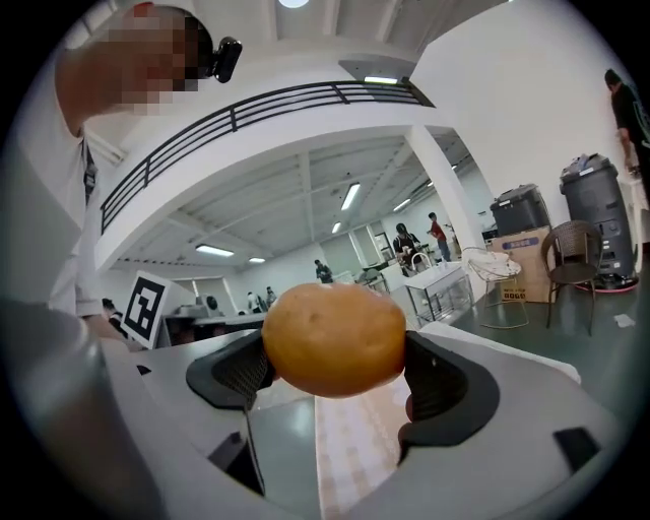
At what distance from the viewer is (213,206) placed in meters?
1.927

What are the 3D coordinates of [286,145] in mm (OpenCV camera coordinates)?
(-420, -1105, 1272)

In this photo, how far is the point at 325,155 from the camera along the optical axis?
78.29 inches

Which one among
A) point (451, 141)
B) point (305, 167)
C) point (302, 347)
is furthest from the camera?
point (451, 141)

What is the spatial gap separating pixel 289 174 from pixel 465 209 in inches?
92.19

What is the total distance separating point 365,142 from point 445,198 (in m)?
1.413

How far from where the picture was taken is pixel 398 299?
11.683 feet

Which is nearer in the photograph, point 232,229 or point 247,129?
point 247,129

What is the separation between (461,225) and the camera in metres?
1.426

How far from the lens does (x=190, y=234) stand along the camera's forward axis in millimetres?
2212

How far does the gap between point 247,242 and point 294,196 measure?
2.096 metres

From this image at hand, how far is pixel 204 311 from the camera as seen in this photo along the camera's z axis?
0.130 metres

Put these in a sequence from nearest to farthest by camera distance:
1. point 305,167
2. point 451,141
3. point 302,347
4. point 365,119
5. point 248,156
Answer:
point 302,347
point 248,156
point 365,119
point 305,167
point 451,141

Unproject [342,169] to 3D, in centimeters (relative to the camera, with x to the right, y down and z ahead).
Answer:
(22.7, -158.2, 247.6)

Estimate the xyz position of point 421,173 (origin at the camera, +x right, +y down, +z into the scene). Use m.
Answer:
(2.710, -2.522, 3.777)

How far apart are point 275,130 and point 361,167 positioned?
1821 millimetres

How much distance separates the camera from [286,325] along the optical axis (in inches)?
2.53

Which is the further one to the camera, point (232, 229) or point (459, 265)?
point (232, 229)

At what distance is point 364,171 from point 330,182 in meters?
0.726

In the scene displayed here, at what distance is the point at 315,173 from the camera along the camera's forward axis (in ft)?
7.613

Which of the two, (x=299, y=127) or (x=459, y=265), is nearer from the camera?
(x=299, y=127)

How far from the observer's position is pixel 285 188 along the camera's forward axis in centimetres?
235.0

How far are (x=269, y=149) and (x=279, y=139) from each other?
0.153m
